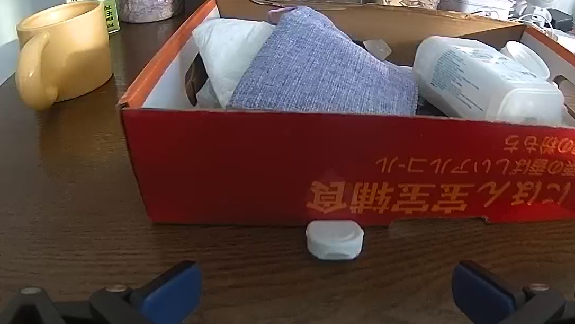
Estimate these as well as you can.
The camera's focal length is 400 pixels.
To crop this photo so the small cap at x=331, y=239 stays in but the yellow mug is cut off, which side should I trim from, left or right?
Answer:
left
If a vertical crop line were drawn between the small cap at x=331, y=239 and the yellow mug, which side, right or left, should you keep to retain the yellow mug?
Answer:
left
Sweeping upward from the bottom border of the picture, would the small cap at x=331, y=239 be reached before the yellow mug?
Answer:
yes
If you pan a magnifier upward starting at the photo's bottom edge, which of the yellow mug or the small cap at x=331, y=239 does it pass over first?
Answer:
the small cap
